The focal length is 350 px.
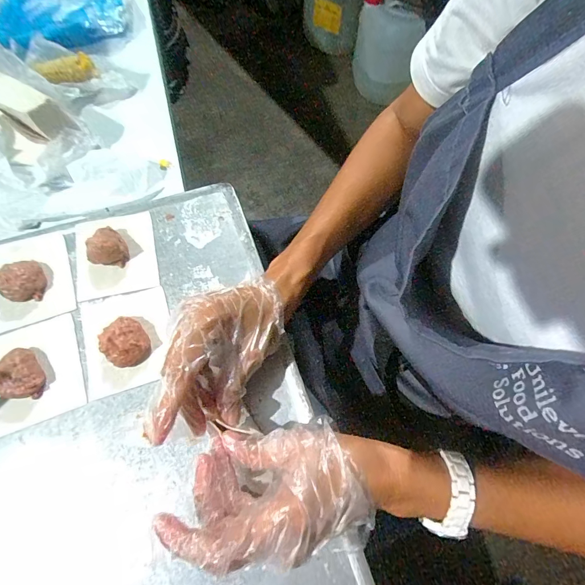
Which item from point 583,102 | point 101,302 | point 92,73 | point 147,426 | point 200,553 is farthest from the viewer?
point 92,73

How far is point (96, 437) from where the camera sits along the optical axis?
0.946 feet

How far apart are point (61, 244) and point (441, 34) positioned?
1.227 feet

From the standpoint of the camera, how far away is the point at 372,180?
1.023 feet

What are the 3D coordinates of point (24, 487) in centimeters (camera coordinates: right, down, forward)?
(-19.9, 14.3, 27.7)

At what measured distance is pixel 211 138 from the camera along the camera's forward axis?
1.307m

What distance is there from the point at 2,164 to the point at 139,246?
148mm

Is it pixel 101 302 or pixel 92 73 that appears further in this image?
pixel 92 73

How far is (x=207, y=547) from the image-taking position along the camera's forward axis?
0.629 ft

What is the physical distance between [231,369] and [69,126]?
32.4cm

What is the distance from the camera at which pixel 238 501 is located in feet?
0.785

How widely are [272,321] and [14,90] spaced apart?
14.08 inches

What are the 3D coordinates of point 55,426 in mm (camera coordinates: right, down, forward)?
(-186, 104, 289)

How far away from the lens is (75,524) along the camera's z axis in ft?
0.881

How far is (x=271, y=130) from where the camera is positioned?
4.380ft

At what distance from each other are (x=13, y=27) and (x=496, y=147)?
59.3cm

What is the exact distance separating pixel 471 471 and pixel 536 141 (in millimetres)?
210

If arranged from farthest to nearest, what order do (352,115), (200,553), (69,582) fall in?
1. (352,115)
2. (69,582)
3. (200,553)

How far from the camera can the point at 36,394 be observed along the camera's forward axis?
29.6 cm

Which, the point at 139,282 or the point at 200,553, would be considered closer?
the point at 200,553

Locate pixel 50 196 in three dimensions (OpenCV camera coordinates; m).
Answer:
(-0.249, -0.100, 0.362)

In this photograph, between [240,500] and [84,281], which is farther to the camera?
[84,281]

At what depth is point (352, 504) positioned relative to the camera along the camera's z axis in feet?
0.731
